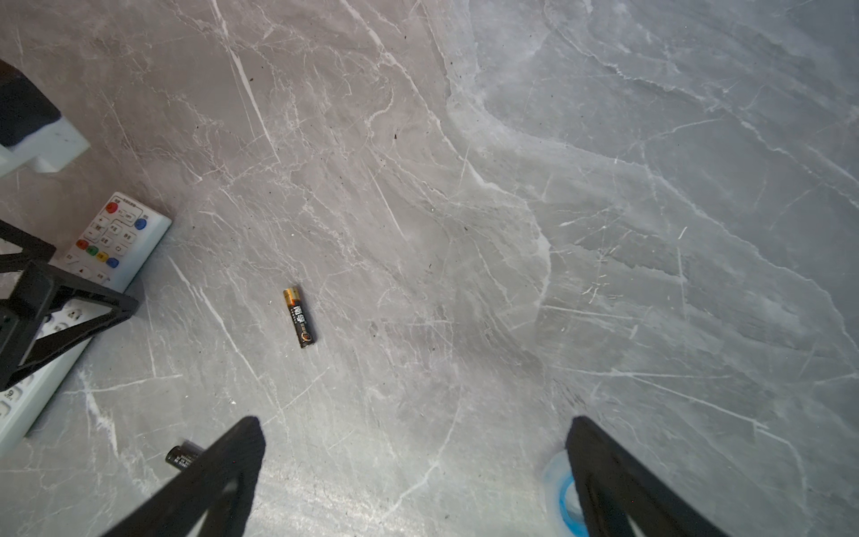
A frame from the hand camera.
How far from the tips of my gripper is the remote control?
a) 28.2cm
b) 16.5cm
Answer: a
